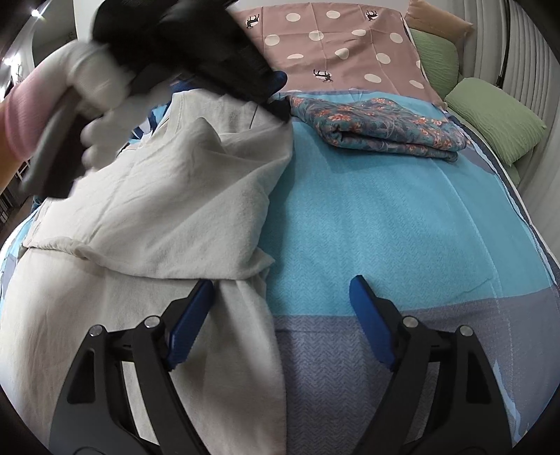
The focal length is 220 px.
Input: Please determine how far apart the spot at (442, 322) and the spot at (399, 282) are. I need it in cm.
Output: 3.9 cm.
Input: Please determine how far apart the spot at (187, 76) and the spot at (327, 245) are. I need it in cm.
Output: 14.3 cm.
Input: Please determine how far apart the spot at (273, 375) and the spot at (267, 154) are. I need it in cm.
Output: 16.4 cm.
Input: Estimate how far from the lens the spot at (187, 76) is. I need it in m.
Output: 0.107 m.
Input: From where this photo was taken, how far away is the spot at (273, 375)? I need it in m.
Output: 0.082 m.
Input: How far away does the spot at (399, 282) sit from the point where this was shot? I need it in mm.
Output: 109 mm.
